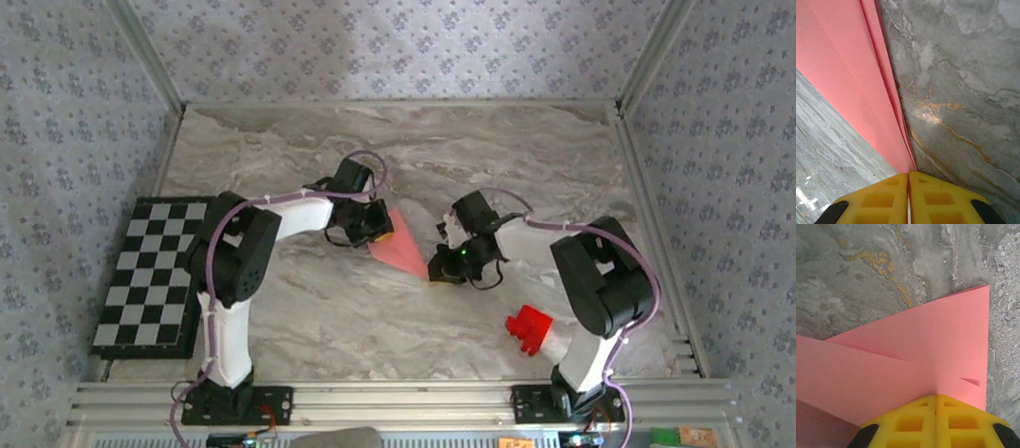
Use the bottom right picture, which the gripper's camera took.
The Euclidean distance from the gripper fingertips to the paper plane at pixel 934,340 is 3.6 centimeters.
